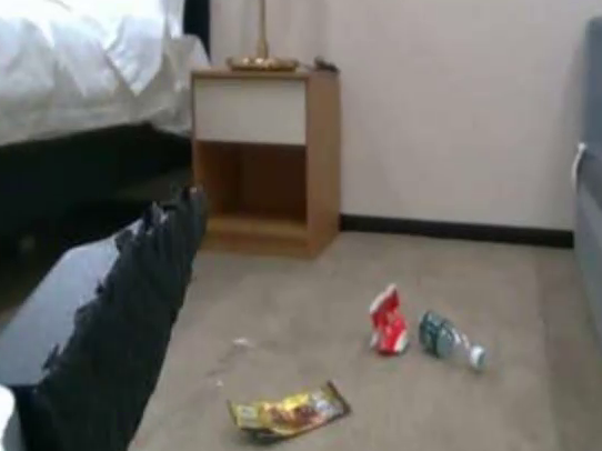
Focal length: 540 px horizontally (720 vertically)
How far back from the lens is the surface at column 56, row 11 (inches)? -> 55.0 inches
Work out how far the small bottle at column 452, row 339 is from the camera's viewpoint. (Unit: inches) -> 43.8 inches
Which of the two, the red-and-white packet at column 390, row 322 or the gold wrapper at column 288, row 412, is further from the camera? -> the red-and-white packet
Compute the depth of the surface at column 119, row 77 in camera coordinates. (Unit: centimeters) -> 149.3 centimeters
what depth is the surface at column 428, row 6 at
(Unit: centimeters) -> 179.7 centimeters
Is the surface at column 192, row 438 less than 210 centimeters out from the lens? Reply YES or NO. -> YES
